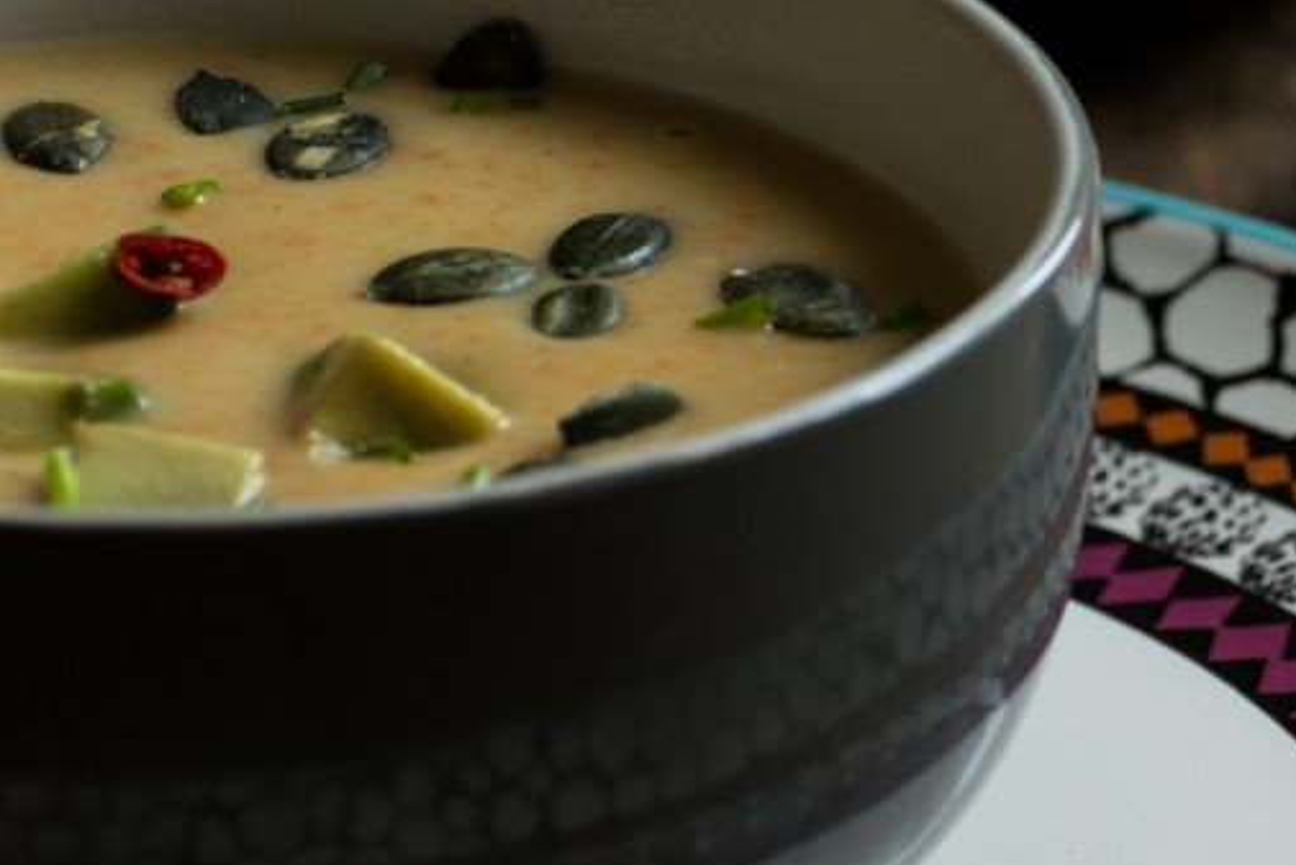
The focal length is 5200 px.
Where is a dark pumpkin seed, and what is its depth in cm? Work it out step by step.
Location: (450, 278)
Edges: (368, 286), (537, 268)
Size in pixels = √((537 - 368)² + (286 - 268)²) = 170 px
Actual size ≈ 1.4 cm
Distance from the camera = focal length · actual size / size in pixels = 5200 · 1.4 / 170 = 42.8 cm
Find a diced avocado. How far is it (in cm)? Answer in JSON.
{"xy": [16, 406], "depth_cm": 39.0}
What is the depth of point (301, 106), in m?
0.45
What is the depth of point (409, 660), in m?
0.36
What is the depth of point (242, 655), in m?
0.35
